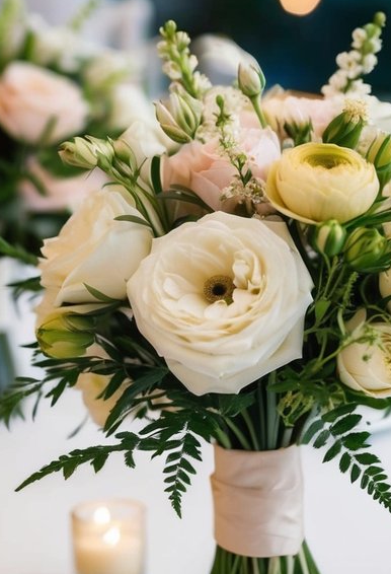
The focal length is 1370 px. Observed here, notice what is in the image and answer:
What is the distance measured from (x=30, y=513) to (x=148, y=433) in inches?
16.8

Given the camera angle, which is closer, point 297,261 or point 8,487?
point 297,261

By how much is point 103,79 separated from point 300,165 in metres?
0.70

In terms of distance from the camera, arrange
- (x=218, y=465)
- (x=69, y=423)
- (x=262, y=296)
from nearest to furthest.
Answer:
(x=262, y=296) → (x=218, y=465) → (x=69, y=423)

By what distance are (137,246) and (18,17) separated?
69cm

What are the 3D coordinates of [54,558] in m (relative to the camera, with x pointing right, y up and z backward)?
(-0.11, -0.22, -1.11)

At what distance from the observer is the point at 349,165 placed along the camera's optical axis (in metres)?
0.77

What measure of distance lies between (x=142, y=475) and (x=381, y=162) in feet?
1.80

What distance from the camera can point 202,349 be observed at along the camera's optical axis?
74cm

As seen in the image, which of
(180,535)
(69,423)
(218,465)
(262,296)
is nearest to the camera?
(262,296)

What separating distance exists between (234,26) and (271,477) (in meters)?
3.19

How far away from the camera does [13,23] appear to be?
4.65 feet

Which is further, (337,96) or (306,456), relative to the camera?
(306,456)

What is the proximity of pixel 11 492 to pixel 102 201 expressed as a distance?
18.7 inches

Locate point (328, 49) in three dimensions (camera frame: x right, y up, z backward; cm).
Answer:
(38, 69, -391)

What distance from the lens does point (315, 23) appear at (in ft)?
12.7

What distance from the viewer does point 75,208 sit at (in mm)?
944

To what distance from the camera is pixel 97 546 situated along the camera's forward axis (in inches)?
40.0

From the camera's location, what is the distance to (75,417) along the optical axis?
4.64ft

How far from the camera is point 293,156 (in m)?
0.78

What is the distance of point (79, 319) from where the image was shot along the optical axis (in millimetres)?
825

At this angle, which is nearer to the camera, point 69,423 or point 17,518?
point 17,518

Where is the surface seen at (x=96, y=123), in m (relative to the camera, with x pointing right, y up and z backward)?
(-0.10, 0.17, -1.41)
